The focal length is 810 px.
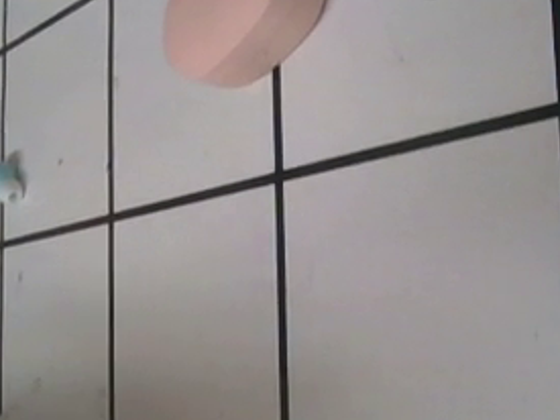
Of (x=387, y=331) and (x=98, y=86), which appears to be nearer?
(x=387, y=331)

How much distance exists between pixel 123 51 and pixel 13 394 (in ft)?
0.556

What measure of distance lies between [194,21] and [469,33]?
0.302 feet

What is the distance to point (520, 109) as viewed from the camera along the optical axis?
20.1 cm

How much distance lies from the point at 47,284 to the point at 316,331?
0.169 metres

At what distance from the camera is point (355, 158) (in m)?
0.240

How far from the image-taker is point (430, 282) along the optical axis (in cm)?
21.5

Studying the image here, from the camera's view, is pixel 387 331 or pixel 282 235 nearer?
pixel 387 331

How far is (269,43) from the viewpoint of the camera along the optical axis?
0.253 m

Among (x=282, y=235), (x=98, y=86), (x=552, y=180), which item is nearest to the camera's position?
(x=552, y=180)

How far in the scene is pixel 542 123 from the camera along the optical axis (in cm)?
19.6

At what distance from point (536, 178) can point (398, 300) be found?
0.170 feet

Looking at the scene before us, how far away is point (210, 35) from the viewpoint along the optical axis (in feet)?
0.841

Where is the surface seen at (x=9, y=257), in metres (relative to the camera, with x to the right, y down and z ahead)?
(-0.132, 0.024, 0.398)

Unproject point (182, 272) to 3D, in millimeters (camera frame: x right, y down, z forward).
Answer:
(-35, 23, 295)

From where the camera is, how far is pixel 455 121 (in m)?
0.215

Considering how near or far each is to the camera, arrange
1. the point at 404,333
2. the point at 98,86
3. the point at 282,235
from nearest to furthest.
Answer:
the point at 404,333
the point at 282,235
the point at 98,86

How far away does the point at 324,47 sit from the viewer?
254 millimetres

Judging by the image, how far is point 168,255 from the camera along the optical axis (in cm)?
30.3

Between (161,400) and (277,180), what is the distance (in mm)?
97

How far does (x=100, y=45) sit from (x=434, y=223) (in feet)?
0.640

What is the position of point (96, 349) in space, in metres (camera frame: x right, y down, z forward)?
(-0.075, 0.058, 0.332)
